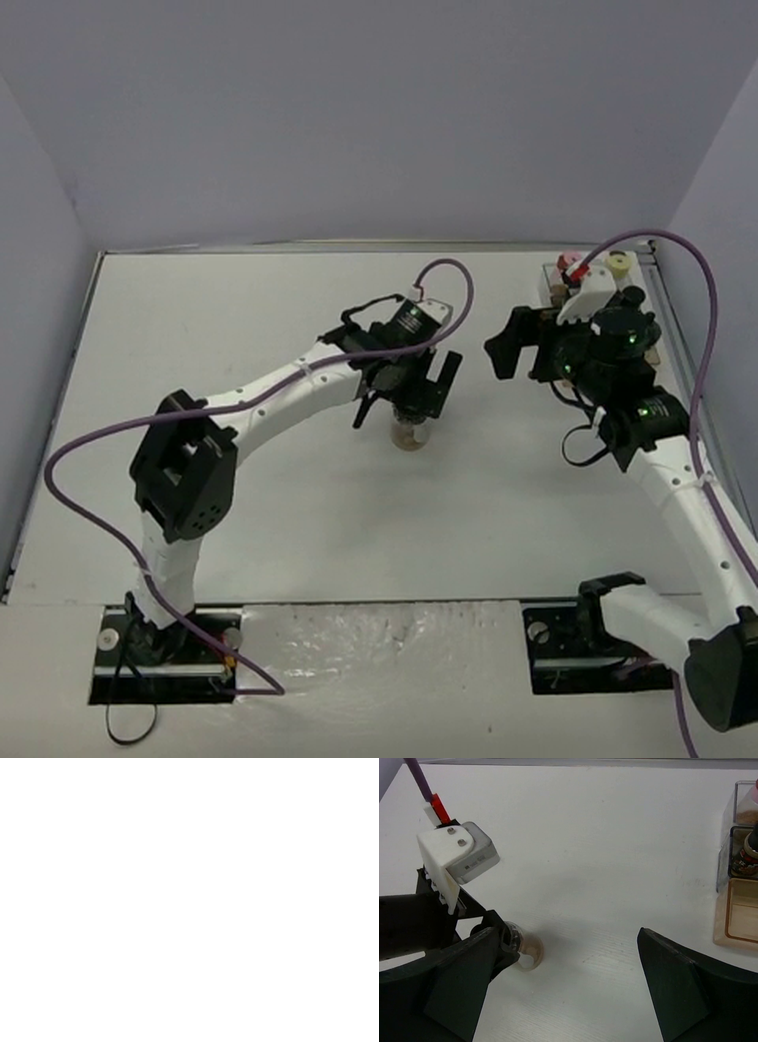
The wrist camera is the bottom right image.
Only counting the approach direction, the tray at pixel 741,916 is forward of the fingertip plane by 12 cm.
The left/right gap between the gripper fingers and the tray at pixel 741,916 measures 25 cm to the right.
